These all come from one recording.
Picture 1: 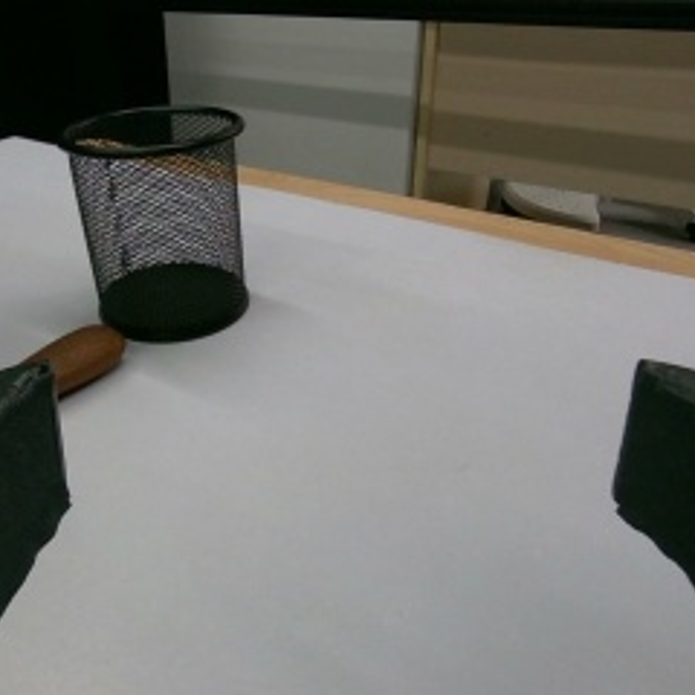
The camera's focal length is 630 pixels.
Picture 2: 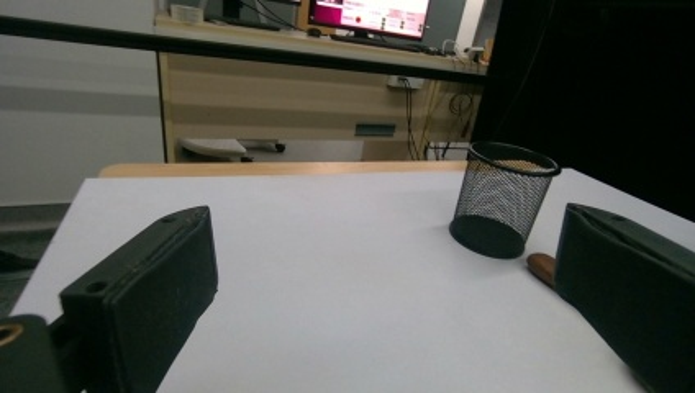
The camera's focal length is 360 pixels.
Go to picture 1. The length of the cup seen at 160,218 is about 12.8 cm.
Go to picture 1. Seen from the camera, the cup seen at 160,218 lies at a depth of 29.0 cm.
